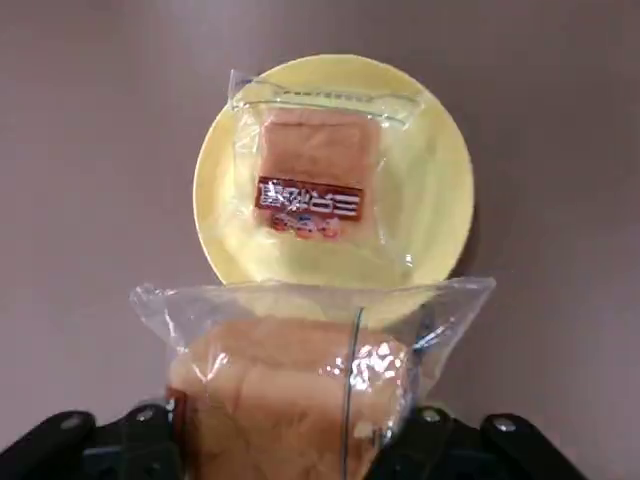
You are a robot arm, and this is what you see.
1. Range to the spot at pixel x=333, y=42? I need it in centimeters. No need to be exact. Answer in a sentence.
From the viewpoint of this photo, the spot at pixel x=333, y=42 is 28 centimeters away.
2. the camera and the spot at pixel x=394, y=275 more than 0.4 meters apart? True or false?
False.
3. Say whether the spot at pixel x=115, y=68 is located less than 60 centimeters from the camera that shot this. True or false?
True.
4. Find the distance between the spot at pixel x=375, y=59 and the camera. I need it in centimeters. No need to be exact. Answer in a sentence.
From the viewpoint of this photo, the spot at pixel x=375, y=59 is 27 centimeters away.
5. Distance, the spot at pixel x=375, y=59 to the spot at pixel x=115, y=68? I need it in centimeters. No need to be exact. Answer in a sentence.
Between the spot at pixel x=375, y=59 and the spot at pixel x=115, y=68, the distance is 19 centimeters.
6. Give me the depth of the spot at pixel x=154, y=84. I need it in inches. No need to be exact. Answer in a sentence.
The camera is separated from the spot at pixel x=154, y=84 by 11 inches.
